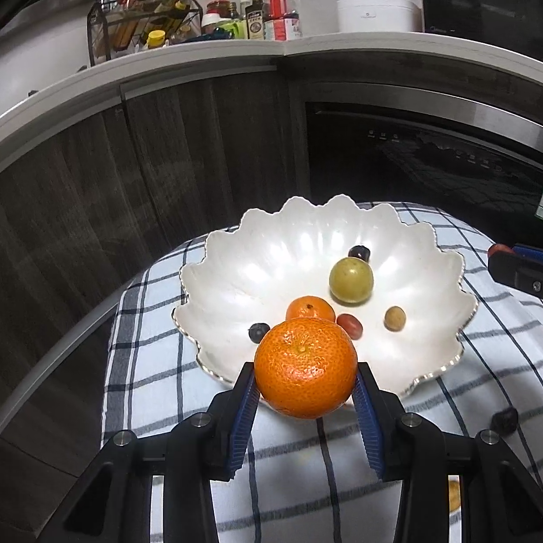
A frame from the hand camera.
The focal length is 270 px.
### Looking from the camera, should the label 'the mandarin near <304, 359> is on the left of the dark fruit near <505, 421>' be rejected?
no

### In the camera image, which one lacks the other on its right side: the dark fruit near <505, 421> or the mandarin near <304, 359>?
the dark fruit

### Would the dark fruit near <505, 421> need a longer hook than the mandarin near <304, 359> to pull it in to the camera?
yes

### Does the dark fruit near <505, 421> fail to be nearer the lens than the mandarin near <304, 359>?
yes

